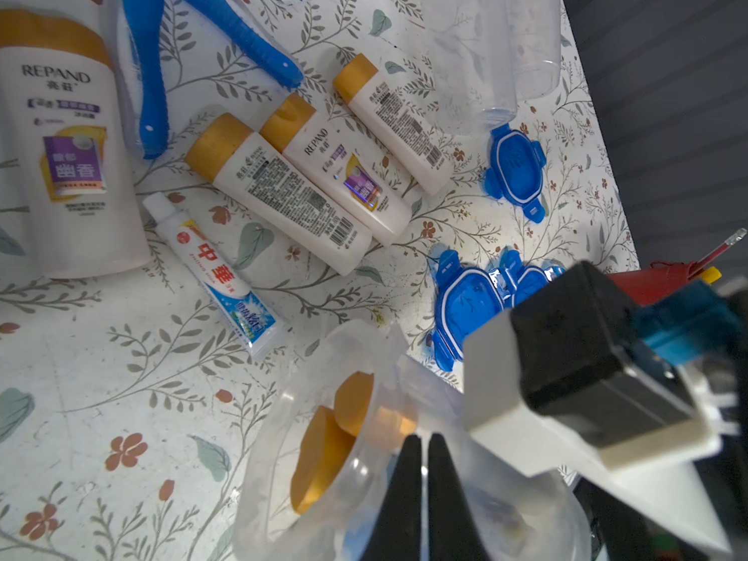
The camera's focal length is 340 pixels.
For the jaws to reach the toothbrush at 142,8, they need to travel 0.159 metres left, 0.122 metres up and 0.172 metres forward.
Seen from the wrist camera, the blue clip lid at 513,177 is offset from the fingertips by 0.109 metres right.
The gripper's remaining advance to be level with the blue clip lid at 513,177 is 0.327 metres.
From the end effector fingertips to the toothpaste tube at 255,324 it is 0.150 metres.
